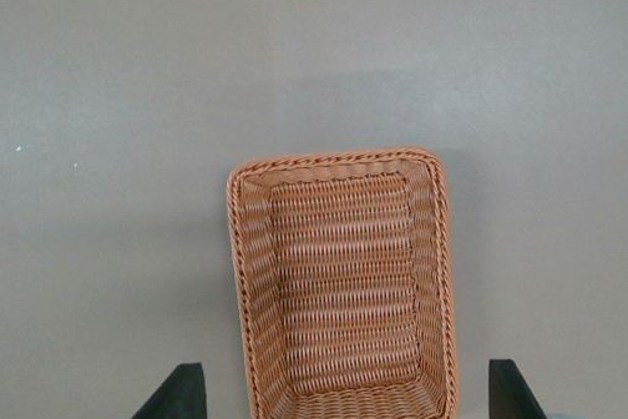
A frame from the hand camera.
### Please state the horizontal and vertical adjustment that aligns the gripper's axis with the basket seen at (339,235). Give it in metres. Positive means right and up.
[-0.034, -0.041]

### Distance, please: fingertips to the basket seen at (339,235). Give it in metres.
0.436

